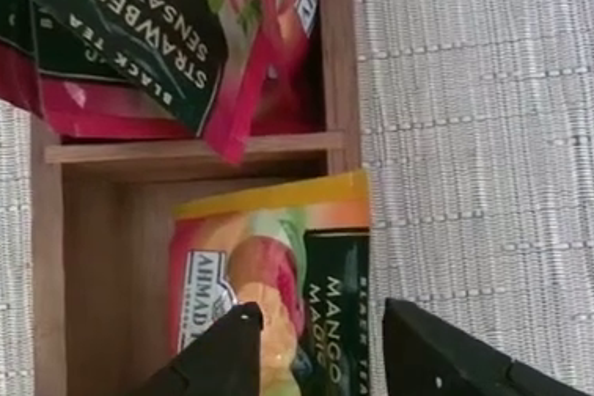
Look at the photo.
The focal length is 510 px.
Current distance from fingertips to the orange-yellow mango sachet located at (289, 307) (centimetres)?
0.6 centimetres.
